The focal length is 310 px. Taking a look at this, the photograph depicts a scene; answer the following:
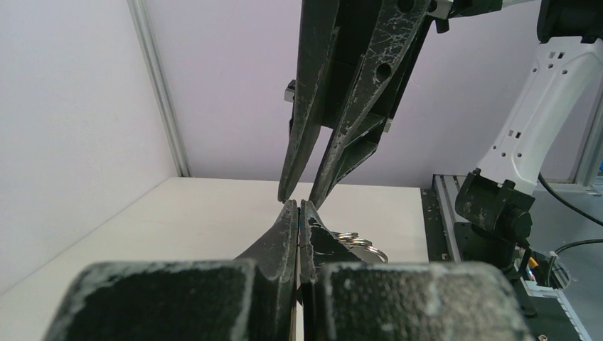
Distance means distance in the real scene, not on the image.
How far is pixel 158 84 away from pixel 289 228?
86.2cm

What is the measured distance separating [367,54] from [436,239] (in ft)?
1.593

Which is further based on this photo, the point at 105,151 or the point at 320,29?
the point at 105,151

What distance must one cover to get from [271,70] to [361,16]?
63.4 centimetres

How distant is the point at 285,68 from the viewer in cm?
74.6

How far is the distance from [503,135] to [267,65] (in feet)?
1.777

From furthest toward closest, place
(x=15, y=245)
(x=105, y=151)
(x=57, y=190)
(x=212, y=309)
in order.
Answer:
(x=105, y=151)
(x=57, y=190)
(x=15, y=245)
(x=212, y=309)

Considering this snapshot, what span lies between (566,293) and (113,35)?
978 millimetres

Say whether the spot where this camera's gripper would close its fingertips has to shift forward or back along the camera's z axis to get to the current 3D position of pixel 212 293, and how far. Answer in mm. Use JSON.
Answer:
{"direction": "back", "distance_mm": 118}

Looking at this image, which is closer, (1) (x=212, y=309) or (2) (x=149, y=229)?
(1) (x=212, y=309)

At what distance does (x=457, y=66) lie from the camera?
2.121 ft

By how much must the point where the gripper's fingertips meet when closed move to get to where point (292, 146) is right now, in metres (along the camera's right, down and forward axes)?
(-0.004, -0.031, 0.012)

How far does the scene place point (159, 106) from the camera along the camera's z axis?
854 millimetres

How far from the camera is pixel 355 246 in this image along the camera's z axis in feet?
1.792

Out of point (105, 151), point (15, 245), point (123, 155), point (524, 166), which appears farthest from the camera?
point (123, 155)

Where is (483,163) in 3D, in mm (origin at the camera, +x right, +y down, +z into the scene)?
(250, -14, 425)

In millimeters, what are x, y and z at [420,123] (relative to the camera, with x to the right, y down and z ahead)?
(273, -115, 718)

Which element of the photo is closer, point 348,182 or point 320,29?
point 320,29

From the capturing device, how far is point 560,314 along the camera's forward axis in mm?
384

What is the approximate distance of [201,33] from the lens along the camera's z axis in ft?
2.497

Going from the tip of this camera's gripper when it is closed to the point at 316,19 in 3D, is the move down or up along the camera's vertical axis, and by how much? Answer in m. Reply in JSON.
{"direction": "up", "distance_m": 0.095}

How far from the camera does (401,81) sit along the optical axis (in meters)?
0.184

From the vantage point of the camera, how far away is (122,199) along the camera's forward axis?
2.468ft

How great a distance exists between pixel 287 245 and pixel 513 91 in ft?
2.411

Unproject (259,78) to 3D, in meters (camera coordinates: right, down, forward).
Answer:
(-0.113, -0.238, 0.773)

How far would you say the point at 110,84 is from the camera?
0.704m

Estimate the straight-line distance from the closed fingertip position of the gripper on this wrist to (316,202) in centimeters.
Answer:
1.2
